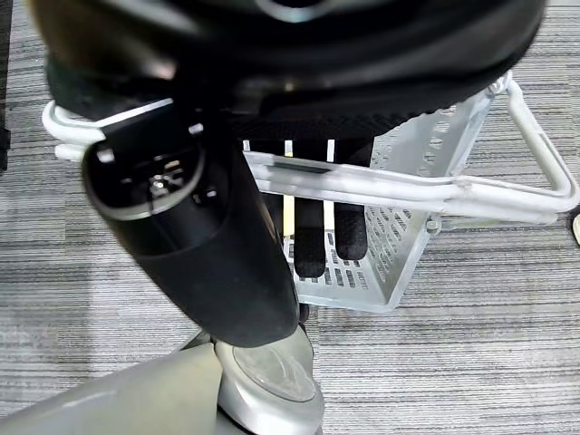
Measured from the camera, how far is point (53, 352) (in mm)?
547

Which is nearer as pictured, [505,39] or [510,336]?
[505,39]

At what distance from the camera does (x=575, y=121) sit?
52.6 centimetres

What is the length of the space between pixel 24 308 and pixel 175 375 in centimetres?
69.4

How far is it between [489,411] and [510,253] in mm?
307

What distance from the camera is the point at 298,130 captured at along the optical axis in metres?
0.06

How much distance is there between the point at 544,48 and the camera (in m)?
0.53

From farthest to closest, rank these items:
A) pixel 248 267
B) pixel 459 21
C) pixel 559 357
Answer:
pixel 559 357, pixel 248 267, pixel 459 21

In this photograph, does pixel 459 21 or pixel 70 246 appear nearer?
pixel 459 21

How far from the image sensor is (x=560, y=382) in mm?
512

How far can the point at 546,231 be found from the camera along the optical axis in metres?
0.53

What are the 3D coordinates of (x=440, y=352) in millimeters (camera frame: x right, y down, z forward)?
(291, 243, 527)

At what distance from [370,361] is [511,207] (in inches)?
19.69

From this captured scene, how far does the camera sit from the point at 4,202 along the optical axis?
1.834 ft

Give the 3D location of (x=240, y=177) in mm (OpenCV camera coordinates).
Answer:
(-10, -10, 57)

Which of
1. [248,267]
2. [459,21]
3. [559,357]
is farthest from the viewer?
[559,357]

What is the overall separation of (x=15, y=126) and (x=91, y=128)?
0.69 metres

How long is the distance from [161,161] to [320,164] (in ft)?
0.20

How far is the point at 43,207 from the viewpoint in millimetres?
558

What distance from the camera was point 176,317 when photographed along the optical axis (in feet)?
1.79

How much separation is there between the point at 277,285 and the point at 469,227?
22.69 inches

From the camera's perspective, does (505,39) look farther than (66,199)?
No

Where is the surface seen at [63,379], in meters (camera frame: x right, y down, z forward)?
(-0.458, 0.309, 0.544)
